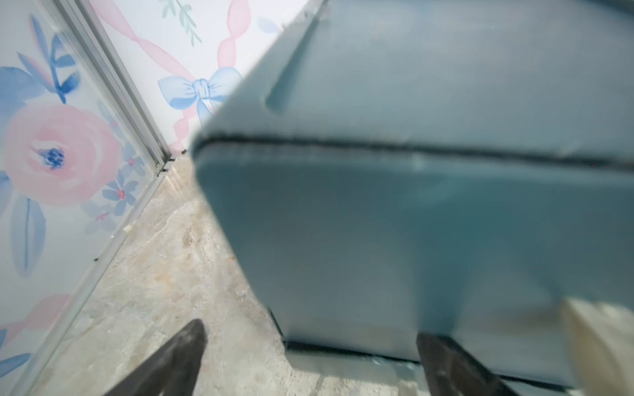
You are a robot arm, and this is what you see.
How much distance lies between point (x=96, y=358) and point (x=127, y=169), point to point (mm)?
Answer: Straight line: 280 millimeters.
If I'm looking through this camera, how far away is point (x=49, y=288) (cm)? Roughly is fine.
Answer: About 26 centimeters.
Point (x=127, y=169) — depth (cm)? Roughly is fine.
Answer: Somewhere near 38 centimeters.
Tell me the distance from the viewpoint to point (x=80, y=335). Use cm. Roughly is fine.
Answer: Roughly 22 centimeters from the viewpoint.
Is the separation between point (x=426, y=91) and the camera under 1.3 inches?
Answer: No.
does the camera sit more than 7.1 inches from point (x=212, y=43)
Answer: Yes.
